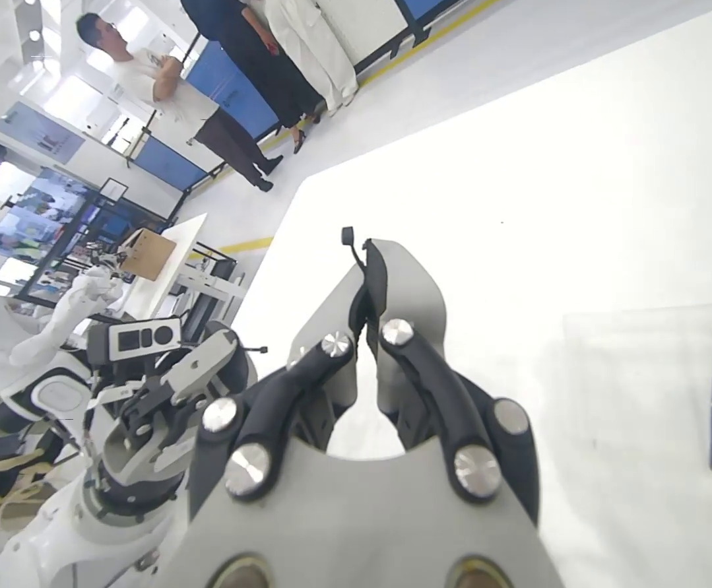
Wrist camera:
Between the surface at (683, 325) and the surface at (452, 306), the lens is nearest to the surface at (683, 325).
Comparing how far the surface at (193, 391) and the surface at (385, 530) are from the camera, the nearer is the surface at (385, 530).
The range from the camera to the surface at (550, 369) is 24 cm.
The segment joining the surface at (683, 325) and the surface at (193, 391) has a length of 35 cm.
